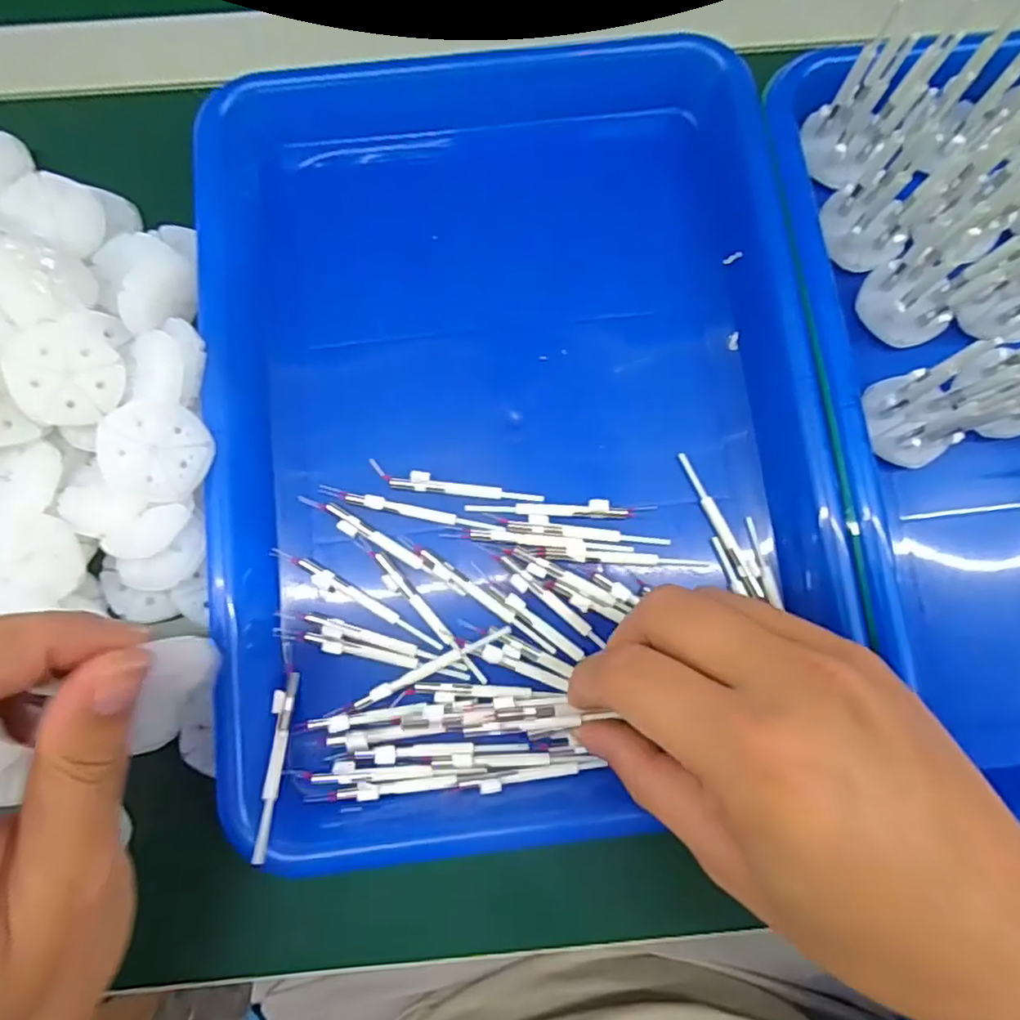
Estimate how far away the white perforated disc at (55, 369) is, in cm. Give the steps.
Edges: (0, 371), (127, 371)
Actual size ≈ 5.0 cm
Size in the image = 127 - 0 = 127 px
Focal length ≈ 630 px
Distance from the camera = focal length * actual size / size in the image = 630 * 5.0 / 127 = 24.8 cm
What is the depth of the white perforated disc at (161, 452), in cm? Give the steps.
Edges: (95, 452), (213, 452)
Actual size ≈ 4.5 cm
Size in the image = 213 - 95 = 118 px
Distance from the camera = focal length * actual size / size in the image = 630 * 4.5 / 118 = 24.0 cm
